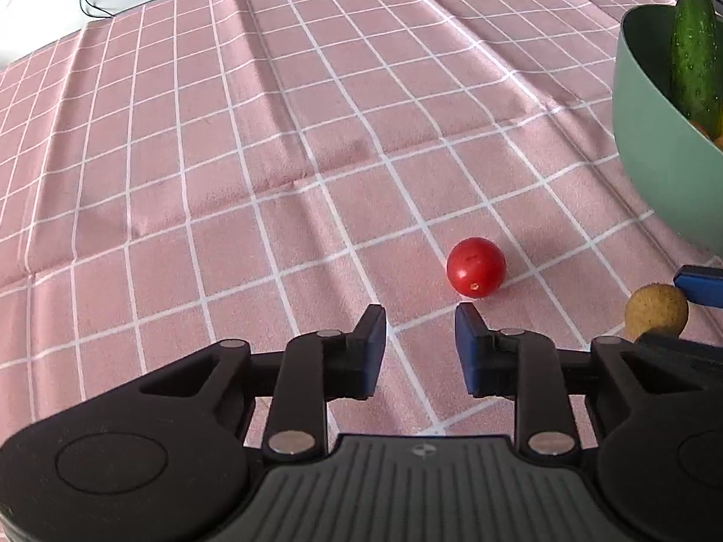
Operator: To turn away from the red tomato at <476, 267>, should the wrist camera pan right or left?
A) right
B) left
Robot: B) left
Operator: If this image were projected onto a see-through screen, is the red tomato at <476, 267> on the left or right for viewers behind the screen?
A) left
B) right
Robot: A) left
